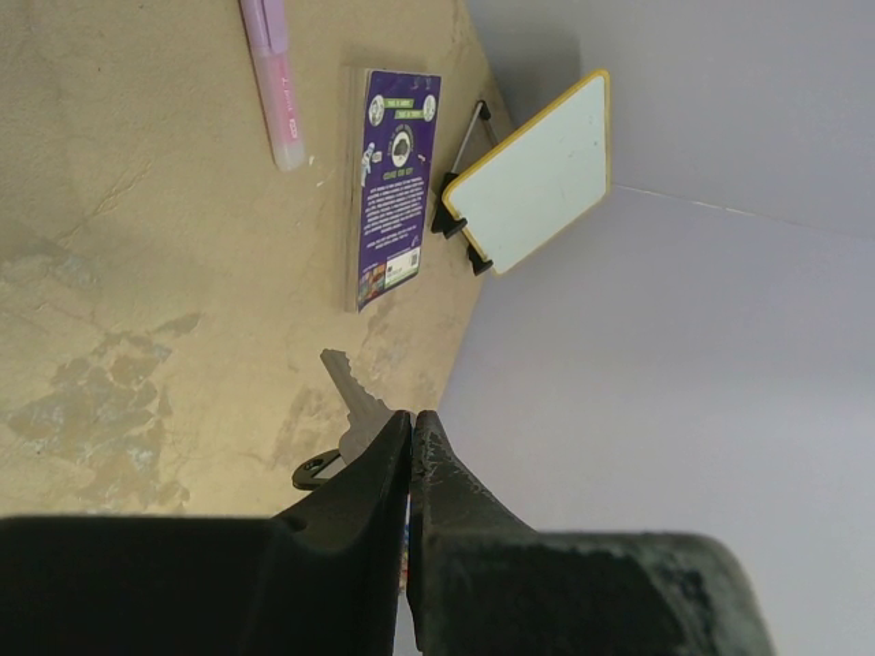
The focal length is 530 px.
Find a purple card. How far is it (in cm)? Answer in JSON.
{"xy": [402, 99], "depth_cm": 43.6}
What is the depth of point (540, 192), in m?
0.667
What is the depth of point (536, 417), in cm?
82.5
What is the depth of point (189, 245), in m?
0.319
